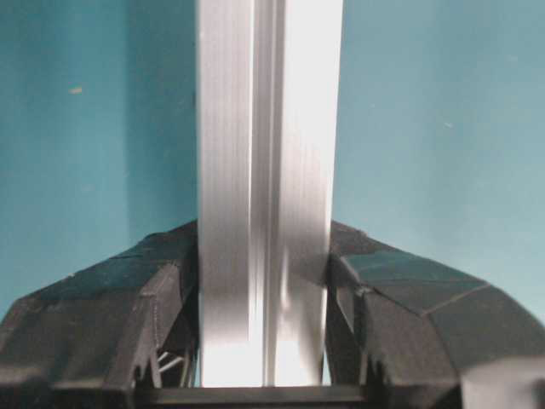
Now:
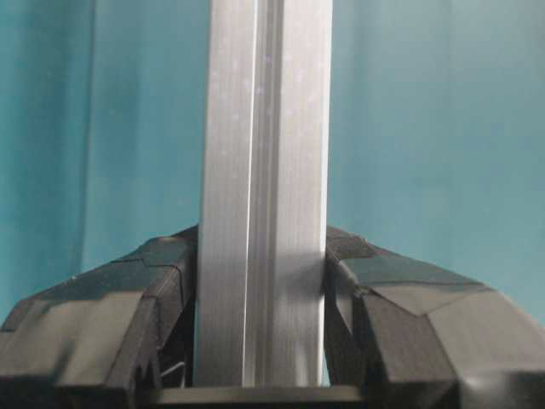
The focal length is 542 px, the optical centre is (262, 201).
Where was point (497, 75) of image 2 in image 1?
out of view
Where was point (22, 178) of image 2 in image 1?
out of view
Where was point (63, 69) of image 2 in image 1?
out of view
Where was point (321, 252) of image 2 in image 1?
moved
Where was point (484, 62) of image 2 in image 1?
out of view
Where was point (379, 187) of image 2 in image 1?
[490, 26]
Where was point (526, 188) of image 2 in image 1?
out of view
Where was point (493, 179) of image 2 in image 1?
out of view
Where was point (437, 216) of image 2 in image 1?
out of view
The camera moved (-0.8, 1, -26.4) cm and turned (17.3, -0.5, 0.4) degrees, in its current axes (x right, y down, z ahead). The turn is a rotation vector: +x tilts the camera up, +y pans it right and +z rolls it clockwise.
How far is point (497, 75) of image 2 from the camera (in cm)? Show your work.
Same point in image 1: out of view, so can't triangulate
Depth by eye ~ 52.6 cm
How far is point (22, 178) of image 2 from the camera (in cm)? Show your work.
Same point in image 1: out of view, so can't triangulate
Depth by eye ~ 48.7 cm
